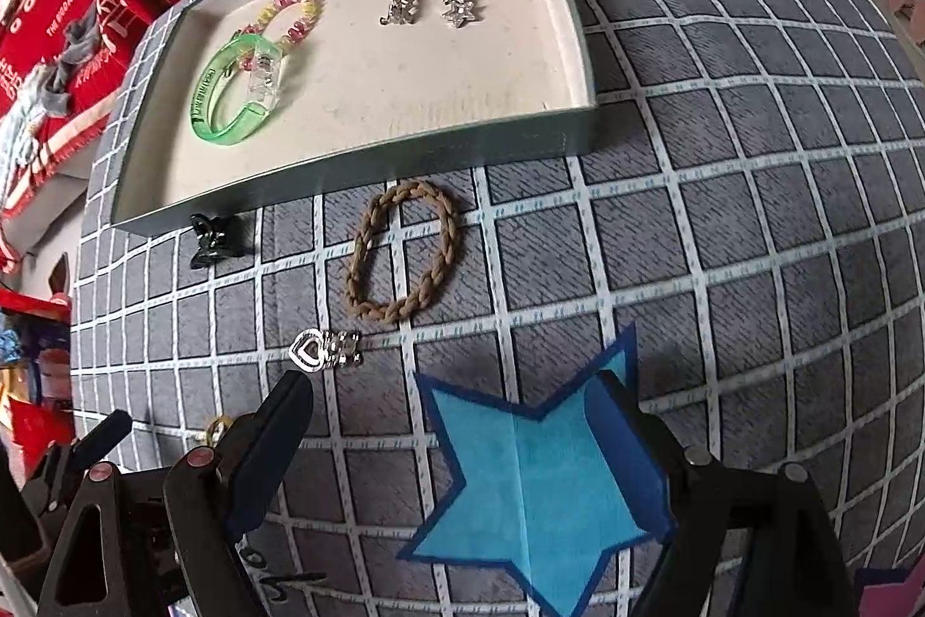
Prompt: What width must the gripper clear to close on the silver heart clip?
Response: 1.8 cm

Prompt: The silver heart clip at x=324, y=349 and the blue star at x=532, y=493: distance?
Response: 10.7 cm

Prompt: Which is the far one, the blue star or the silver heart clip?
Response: the silver heart clip

